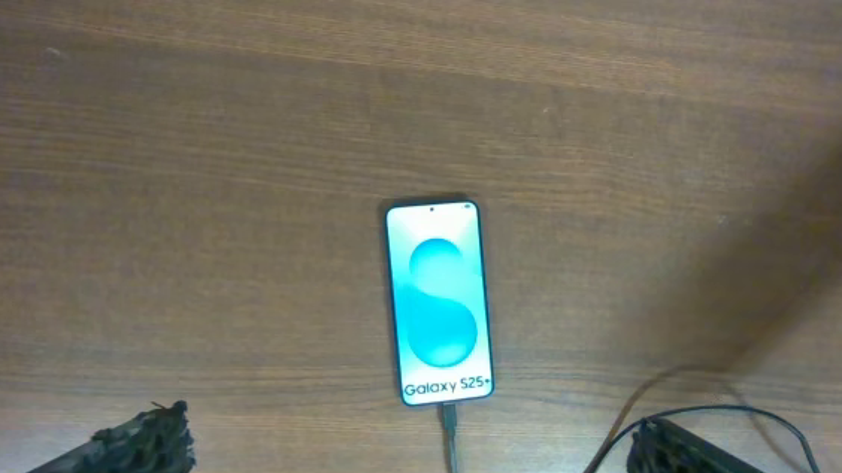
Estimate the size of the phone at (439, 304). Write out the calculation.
True span ≈ 15.8 cm
Opposite edges: (431, 203), (447, 400)
Span in the image = √((447 - 431)² + (400 - 203)²) = 198 px
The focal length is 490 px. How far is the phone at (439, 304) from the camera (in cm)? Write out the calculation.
Distance = focal length × true span / span in the image = 490 × 15.8 / 198 = 39.1 cm
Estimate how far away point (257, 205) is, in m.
0.37
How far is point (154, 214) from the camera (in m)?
0.36
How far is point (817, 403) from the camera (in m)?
0.44
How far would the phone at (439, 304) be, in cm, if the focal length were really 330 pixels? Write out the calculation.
Distance = focal length × true span / span in the image = 330 × 15.8 / 198 = 26.3 cm
